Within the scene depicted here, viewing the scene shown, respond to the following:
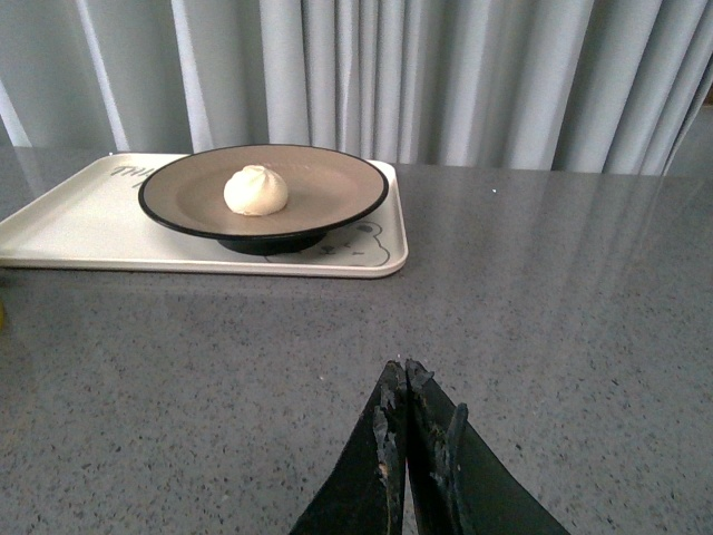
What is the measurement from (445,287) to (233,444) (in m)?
0.21

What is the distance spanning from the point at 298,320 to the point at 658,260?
342 millimetres

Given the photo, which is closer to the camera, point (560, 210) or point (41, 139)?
point (560, 210)

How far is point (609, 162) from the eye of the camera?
631 millimetres

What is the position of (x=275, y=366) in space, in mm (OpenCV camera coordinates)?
(-52, 59, 282)

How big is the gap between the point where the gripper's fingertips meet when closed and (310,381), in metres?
0.18

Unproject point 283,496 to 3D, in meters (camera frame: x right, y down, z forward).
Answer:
(-0.035, 0.105, 0.207)

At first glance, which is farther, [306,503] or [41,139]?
[41,139]

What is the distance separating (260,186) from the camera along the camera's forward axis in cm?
40.1

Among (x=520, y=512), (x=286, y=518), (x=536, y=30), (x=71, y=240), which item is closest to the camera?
(x=520, y=512)

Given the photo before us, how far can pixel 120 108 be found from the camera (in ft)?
1.96

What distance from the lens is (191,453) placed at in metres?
0.23

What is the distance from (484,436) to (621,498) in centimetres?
6.8

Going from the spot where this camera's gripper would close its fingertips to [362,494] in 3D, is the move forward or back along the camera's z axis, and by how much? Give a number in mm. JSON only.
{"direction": "back", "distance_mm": 37}

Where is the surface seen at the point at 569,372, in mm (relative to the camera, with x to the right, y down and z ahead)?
(137, 64, 284)

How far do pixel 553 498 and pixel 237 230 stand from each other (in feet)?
0.98

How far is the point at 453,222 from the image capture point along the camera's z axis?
47.6cm

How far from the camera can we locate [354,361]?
28.8cm

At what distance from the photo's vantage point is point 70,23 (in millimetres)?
582

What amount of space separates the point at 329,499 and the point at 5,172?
72.0cm

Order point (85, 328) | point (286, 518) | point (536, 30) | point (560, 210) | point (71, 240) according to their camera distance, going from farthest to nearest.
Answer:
point (536, 30), point (560, 210), point (71, 240), point (85, 328), point (286, 518)

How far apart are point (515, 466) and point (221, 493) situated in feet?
0.48

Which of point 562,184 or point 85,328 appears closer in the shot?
point 85,328

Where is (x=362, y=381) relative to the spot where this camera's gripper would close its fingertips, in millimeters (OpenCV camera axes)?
(-4, 44, 172)

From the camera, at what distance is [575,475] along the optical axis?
222 mm

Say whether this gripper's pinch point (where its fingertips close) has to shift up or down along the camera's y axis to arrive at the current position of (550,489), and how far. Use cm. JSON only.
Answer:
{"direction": "down", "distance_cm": 8.3}

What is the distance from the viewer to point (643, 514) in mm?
205
